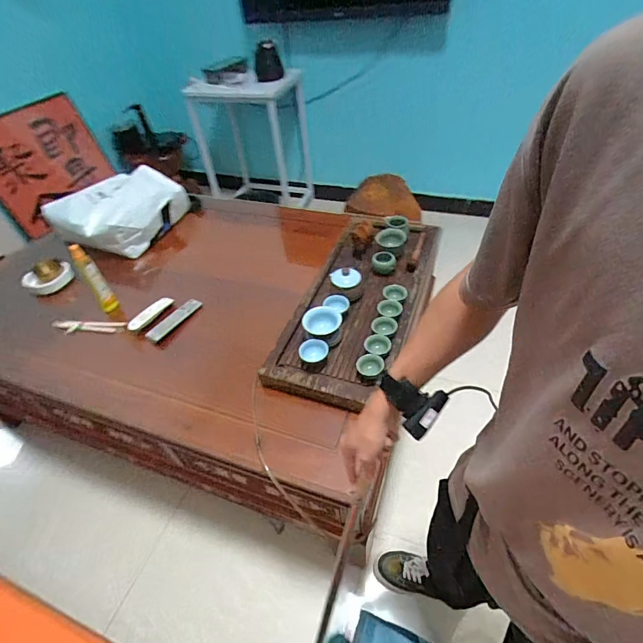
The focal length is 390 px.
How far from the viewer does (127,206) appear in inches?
51.72

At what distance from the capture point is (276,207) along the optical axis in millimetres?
1567

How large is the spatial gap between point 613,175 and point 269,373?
769mm

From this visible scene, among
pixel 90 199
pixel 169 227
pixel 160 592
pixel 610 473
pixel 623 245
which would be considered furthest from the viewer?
pixel 169 227

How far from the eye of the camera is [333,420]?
86.4 cm

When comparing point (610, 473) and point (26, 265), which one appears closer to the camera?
point (610, 473)

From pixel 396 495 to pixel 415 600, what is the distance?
10.55 inches

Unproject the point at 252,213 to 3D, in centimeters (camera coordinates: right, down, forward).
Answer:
(-27.9, -43.7, 156.8)

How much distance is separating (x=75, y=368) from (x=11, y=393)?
267mm

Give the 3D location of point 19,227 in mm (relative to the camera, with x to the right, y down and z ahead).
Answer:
(-1363, -423, 1751)

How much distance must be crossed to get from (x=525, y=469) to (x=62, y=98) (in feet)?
7.499

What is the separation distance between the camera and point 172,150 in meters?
2.421

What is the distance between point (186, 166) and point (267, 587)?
2428 millimetres

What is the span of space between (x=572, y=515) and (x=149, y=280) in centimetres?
144.8

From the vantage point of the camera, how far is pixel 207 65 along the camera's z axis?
6.608 feet

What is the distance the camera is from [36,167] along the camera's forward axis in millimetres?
1827

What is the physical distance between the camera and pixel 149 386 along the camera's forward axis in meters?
0.982

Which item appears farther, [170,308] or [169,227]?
[169,227]

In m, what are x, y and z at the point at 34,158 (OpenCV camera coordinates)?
(-1.328, -0.755, 1.792)

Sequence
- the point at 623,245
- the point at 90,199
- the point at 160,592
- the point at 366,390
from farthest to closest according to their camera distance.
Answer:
1. the point at 90,199
2. the point at 160,592
3. the point at 366,390
4. the point at 623,245

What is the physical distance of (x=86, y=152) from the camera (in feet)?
6.461

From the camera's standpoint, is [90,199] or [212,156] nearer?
[90,199]

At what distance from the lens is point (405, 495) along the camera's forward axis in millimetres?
1106
